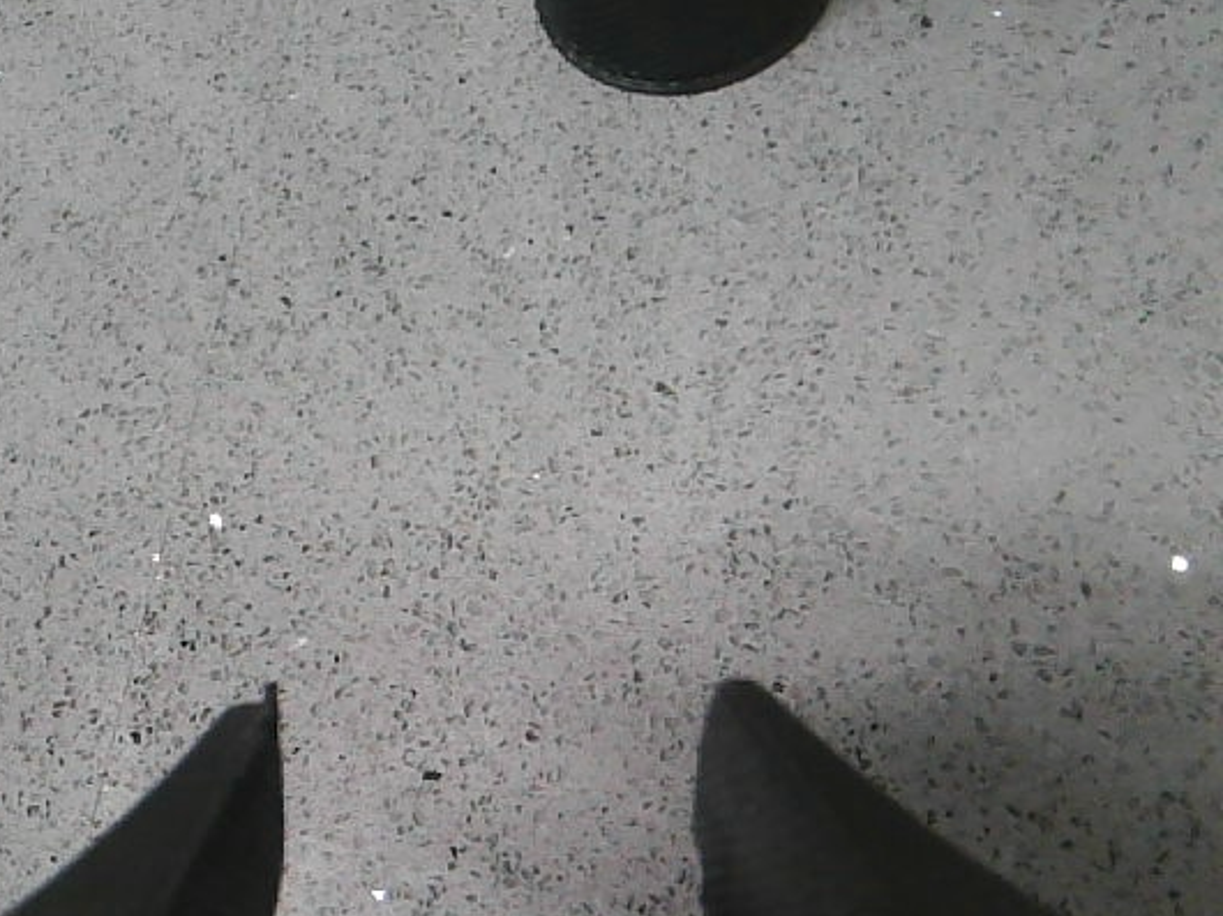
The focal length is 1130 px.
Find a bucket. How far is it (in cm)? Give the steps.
Pixel: (686, 12)
Edge pixels: (538, 18), (820, 18)
Apparent size = 820 - 538 = 282 px
Physical size ≈ 7.5 cm
Distance from the camera = focal length × physical size / apparent size = 1130 × 7.5 / 282 = 30.1 cm
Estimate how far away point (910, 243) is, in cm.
27.5
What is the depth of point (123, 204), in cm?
32.7
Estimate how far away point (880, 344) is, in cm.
26.7
